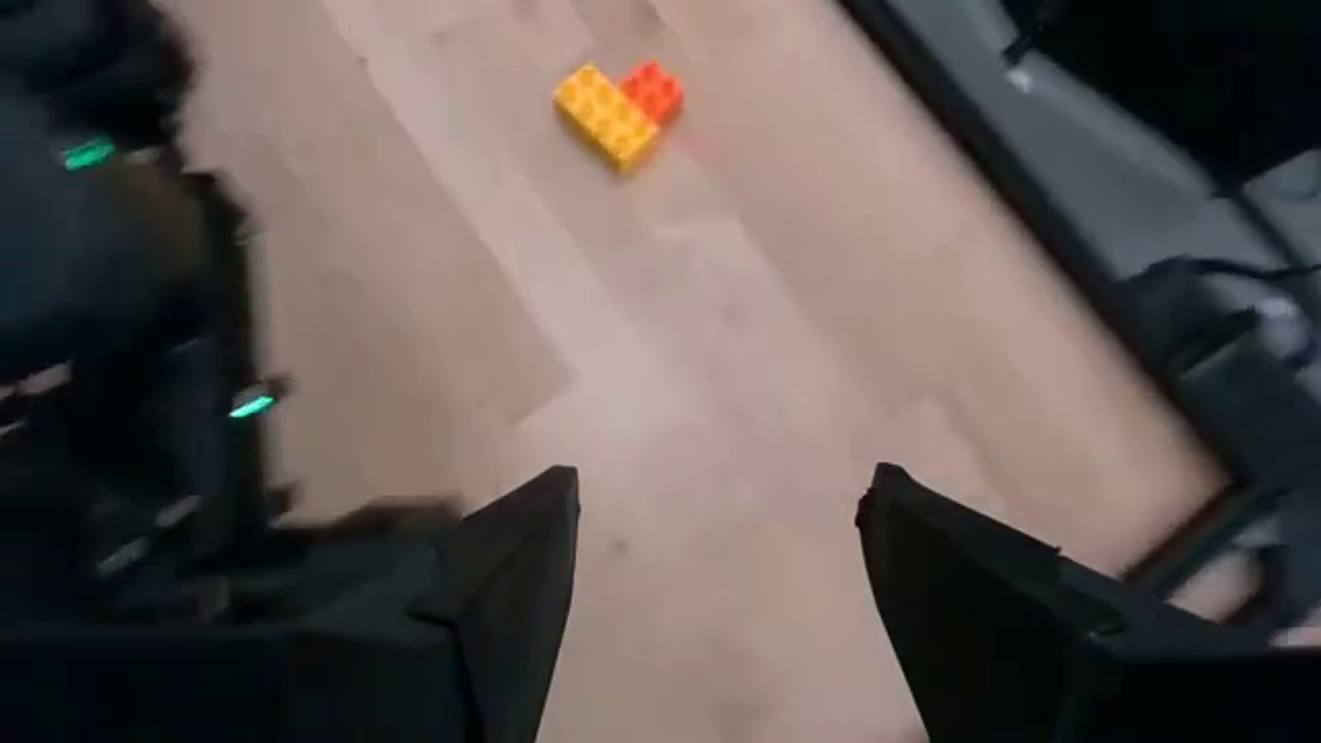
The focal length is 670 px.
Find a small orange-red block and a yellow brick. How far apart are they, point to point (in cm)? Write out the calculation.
Small orange-red block: at (653, 89), depth ≈ 42.2 cm
Yellow brick: at (593, 104), depth ≈ 41.5 cm
Gap across the image ≈ 3.9 cm
Depth gap = 42.2 - 41.5 = 0.7 cm
Straight-line distance = √(gap across the image² + depth gap²) = √(3.9² + 0.7²) = 4.0 cm
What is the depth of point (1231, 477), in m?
0.418
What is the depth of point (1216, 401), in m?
0.407
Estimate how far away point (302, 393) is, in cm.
38.7
